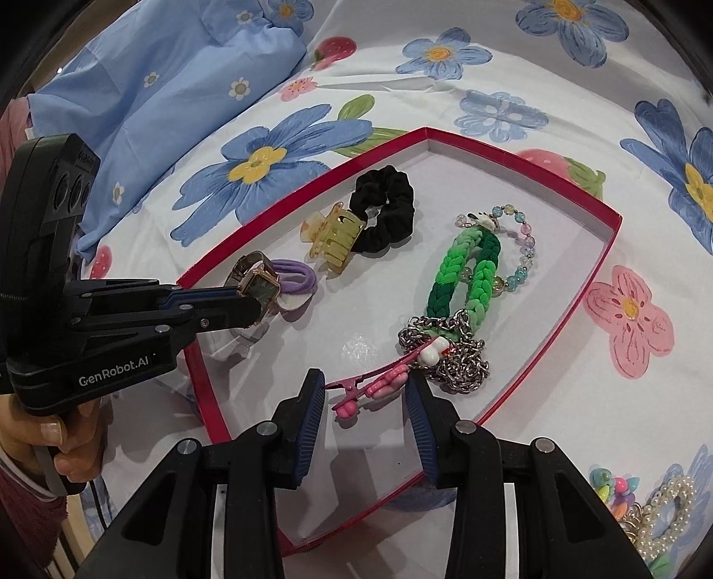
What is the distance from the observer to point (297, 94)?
0.38m

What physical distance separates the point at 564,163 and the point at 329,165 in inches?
9.10

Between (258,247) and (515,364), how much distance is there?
0.679 ft

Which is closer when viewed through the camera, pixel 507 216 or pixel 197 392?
pixel 197 392

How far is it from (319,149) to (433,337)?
251mm

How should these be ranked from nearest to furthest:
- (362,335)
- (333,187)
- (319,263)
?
(362,335) < (319,263) < (333,187)

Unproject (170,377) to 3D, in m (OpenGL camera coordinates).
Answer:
(-0.133, -0.050, -0.152)

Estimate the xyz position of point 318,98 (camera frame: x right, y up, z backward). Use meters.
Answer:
(-0.071, 0.336, -0.348)

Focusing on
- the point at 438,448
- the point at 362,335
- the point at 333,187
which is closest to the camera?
the point at 438,448

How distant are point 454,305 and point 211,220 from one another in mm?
264

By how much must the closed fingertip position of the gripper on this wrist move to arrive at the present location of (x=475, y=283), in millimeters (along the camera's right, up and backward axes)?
(59, 48, -9)

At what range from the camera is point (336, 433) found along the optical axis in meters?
0.13

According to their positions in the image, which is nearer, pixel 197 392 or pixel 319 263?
pixel 197 392

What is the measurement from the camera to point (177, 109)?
0.34 metres

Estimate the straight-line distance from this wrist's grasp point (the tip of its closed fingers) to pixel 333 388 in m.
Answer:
0.02

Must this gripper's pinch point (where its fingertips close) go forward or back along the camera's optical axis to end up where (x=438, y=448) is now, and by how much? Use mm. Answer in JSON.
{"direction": "back", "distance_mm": 59}

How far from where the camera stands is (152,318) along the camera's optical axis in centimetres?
9.6

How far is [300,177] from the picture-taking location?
248 mm

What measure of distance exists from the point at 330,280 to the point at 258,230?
0.281ft

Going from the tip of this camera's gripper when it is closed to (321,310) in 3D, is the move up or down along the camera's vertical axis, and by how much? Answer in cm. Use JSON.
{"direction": "up", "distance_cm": 3.4}

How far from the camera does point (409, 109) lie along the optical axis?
0.28 metres

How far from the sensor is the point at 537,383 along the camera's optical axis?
0.12 m

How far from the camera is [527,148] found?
0.20 metres

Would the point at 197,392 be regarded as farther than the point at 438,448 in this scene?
Yes

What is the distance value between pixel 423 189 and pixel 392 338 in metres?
0.14

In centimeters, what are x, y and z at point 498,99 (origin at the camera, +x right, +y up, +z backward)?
(16.6, 25.2, -23.3)

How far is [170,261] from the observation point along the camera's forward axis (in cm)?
23.8
